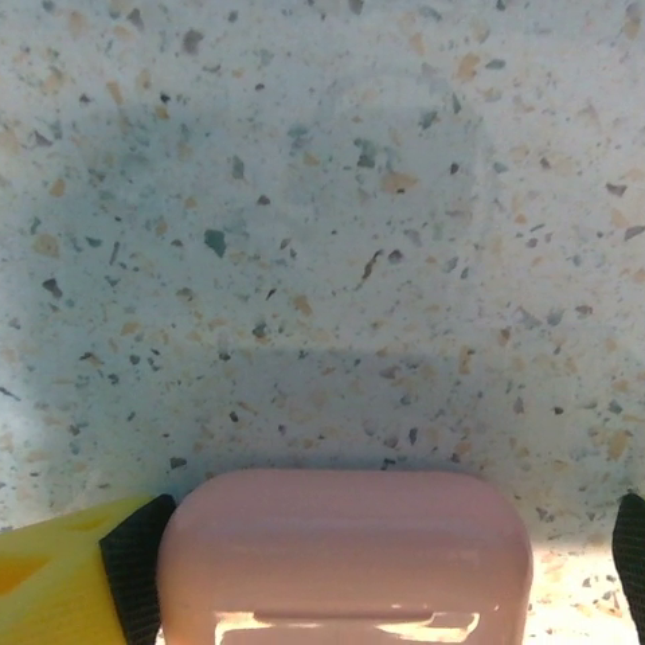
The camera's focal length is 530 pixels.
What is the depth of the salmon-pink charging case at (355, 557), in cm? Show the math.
Physical size ≈ 5.6 cm
Endpoints: (159, 557), (530, 557)
Size in pixels = 530 - 159 = 371 px
Distance from the camera = focal length × physical size / size in pixels = 530 × 5.6 / 371 = 8.0 cm
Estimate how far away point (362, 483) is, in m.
0.083
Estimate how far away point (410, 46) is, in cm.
7.6
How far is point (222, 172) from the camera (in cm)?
8.0
